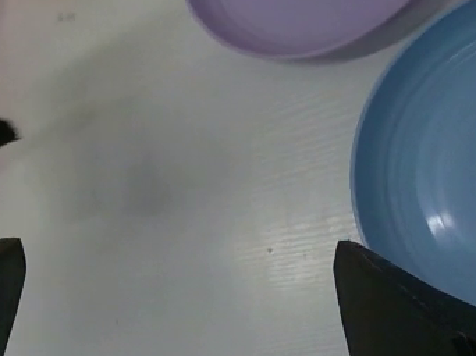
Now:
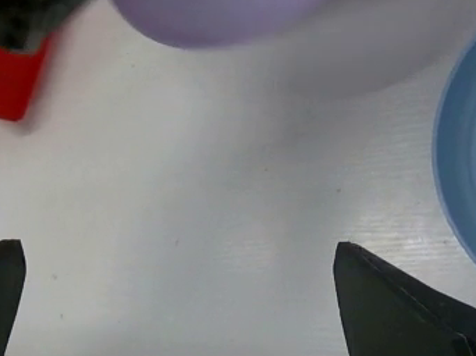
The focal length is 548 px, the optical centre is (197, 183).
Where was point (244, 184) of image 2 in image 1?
[175, 254]
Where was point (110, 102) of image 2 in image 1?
[26, 183]
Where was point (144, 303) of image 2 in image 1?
out of view
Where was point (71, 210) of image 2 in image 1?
hidden
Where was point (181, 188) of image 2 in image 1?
[113, 265]
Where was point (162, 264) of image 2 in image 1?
[106, 347]
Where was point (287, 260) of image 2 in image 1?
[231, 327]
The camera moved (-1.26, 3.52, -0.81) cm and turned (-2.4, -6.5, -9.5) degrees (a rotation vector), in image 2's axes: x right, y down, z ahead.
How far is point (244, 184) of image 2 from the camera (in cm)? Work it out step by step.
Match in image 1: (175, 254)
Lens distortion: small
Without the rotation = (175, 254) rotated by (2.4, 6.5, 9.5) degrees = (227, 231)
Shift in y = 231 - 184 = 47 px
Pixels from centre = 231 - 183 = 48 px
Depth = (focal length * move down - pixels from centre * move ahead) / shift = (548 * 3.52 - 48 * (-0.81)) / 47 = (1928.96 - (-38.88)) / 47 = 1967.84 / 47 = 41.9 cm
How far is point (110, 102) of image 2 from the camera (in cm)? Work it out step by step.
Match in image 1: (26, 183)
Lens distortion: small
Without the rotation = (26, 183) rotated by (2.4, 6.5, 9.5) degrees = (96, 138)
Shift in y = 138 - 102 = 36 px
Pixels from centre = 138 - 183 = -45 px
Depth = (focal length * move down - pixels from centre * move ahead) / shift = (548 * 3.52 - (-45) * (-0.81)) / 36 = (1928.96 - 36.45) / 36 = 1892.51 / 36 = 52.6 cm
